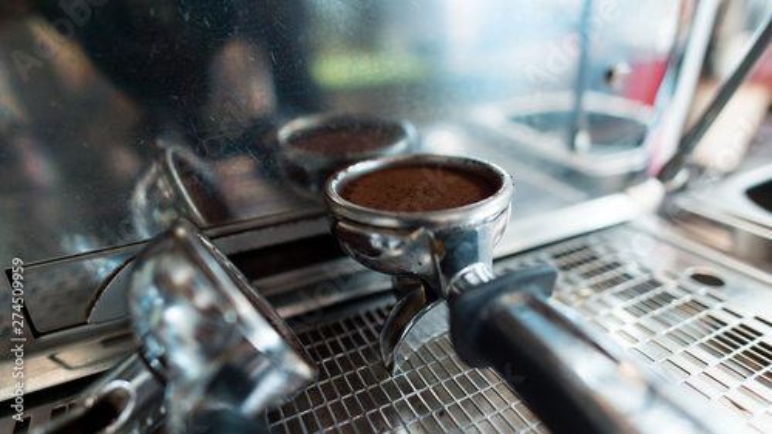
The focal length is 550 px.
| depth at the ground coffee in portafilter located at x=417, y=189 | 7.8 inches |
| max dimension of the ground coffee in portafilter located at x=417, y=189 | 2.3 inches |
